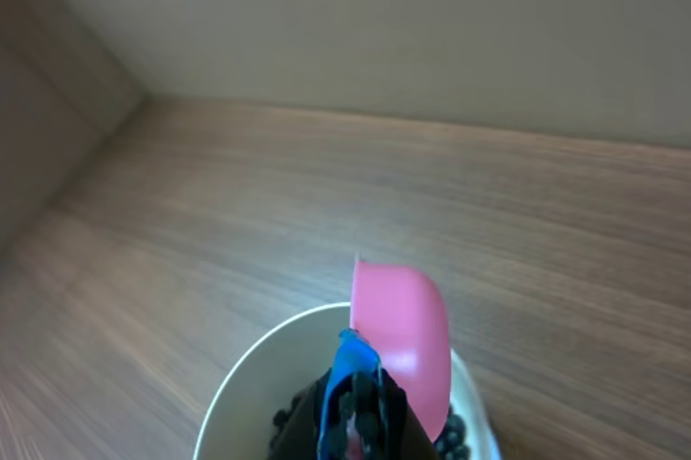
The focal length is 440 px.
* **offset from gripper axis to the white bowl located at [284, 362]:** Left by 4.9 cm, then down by 12.2 cm.
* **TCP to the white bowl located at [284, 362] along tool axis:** 16.2 cm.
